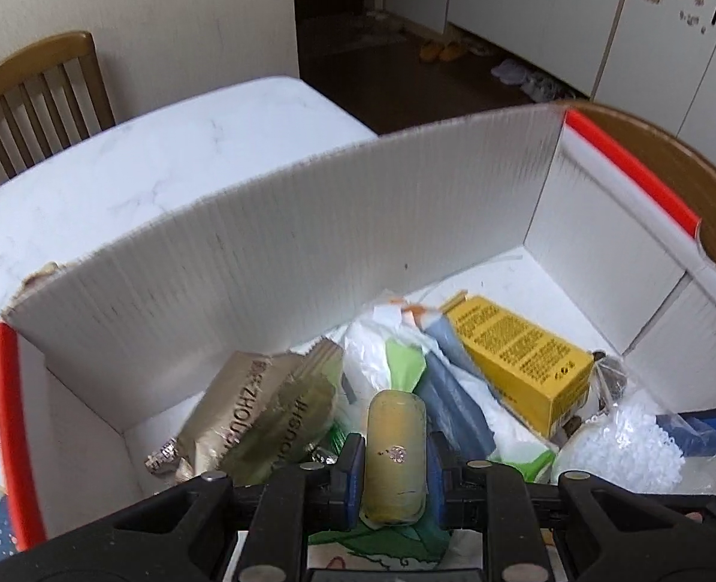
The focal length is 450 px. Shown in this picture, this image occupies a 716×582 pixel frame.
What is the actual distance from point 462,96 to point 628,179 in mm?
1991

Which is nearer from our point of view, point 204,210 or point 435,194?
point 204,210

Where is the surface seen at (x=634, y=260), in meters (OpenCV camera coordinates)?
(0.140, -0.019, 0.198)

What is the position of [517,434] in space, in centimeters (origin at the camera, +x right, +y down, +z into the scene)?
(6.4, 5.7, 16.6)

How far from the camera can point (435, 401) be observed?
170 millimetres

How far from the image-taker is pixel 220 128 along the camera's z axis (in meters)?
0.39

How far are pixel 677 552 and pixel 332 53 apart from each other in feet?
8.43

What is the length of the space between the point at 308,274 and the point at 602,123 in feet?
1.18

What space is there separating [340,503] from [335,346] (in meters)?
0.10

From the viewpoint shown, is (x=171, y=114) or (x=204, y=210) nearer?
(x=204, y=210)

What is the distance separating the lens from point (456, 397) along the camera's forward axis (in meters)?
0.17

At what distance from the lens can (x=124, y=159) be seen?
371mm

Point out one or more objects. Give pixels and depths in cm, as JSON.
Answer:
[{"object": "white plastic bag", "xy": [381, 340], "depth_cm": 18.7}, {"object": "yellow carton", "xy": [525, 364], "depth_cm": 17.2}, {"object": "pale yellow tube", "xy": [396, 460], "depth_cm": 14.2}, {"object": "box", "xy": [292, 250], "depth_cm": 19.4}, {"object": "tan foil packet", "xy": [262, 418], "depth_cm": 15.9}, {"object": "table", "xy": [130, 166], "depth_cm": 36.2}]

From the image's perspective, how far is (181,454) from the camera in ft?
0.53

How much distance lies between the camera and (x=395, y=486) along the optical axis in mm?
136

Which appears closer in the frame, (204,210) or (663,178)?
(204,210)

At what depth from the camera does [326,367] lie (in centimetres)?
18.3

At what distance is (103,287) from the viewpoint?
0.498 ft
